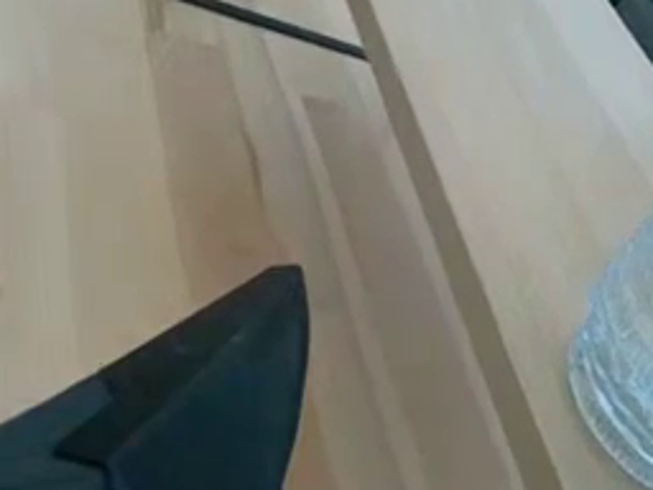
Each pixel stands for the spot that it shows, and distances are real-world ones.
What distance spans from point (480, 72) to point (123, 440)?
26.9 cm

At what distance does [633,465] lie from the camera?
0.201 metres

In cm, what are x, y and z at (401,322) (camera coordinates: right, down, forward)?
(4.0, 3.9, 42.4)

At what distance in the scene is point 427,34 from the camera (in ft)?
1.026

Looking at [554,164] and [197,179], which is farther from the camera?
[197,179]

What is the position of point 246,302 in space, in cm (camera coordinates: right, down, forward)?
(-0.8, 0.6, 9.5)

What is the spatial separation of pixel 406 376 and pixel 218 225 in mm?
115

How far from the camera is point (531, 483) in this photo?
20.0cm

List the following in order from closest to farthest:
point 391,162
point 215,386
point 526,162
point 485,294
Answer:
point 215,386, point 485,294, point 526,162, point 391,162

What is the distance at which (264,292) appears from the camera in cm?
9.8

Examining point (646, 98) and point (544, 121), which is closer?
point (544, 121)

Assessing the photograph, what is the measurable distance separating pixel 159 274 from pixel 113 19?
0.173m

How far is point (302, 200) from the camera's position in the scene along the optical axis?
450 mm

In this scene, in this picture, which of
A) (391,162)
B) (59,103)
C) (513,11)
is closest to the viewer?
(513,11)

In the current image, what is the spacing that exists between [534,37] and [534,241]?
5.85 inches

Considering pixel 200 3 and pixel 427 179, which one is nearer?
pixel 427 179

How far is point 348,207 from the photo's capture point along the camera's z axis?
18.20 inches

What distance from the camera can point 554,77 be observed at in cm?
34.5

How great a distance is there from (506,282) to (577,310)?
1.02 inches

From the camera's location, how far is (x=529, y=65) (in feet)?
1.124

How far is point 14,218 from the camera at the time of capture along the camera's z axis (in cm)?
35.7

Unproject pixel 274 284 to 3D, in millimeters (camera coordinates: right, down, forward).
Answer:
(-6, 4, 100)

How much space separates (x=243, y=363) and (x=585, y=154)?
10.03 inches
